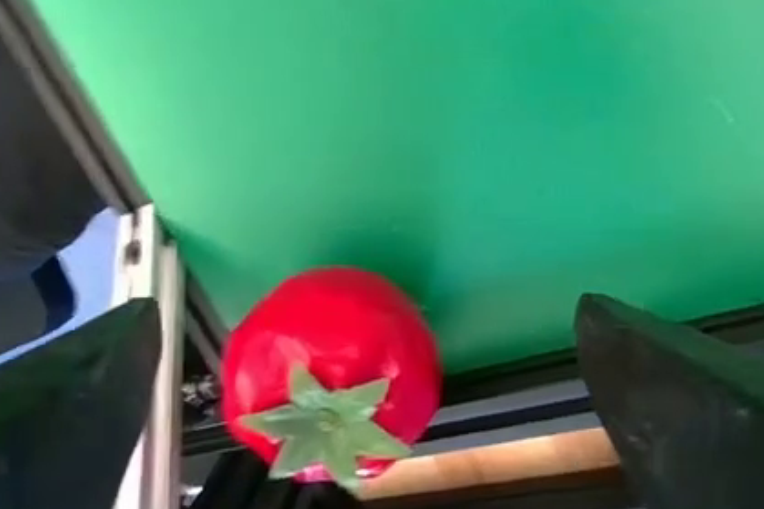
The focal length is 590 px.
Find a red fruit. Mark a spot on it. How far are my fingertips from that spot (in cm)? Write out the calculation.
Where the fingertips would meet: at (377, 321), depth ~ 10.9 cm
Red fruit: at (332, 363), depth ~ 17.0 cm
Forward = object depth - fingertip depth = 17.0 - 10.9 = 6.1 cm
Right of the fingertips ~ -0.7 cm
Down from the fingertips ~ 2.3 cm
Distance = sqrt(forward**2 + right**2 + down**2) = sqrt(6.1**2 + (-0.7)**2 + 2.3**2) = 6.6 cm
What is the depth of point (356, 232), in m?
0.214
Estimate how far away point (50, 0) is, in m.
0.224
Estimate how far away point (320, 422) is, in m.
0.168
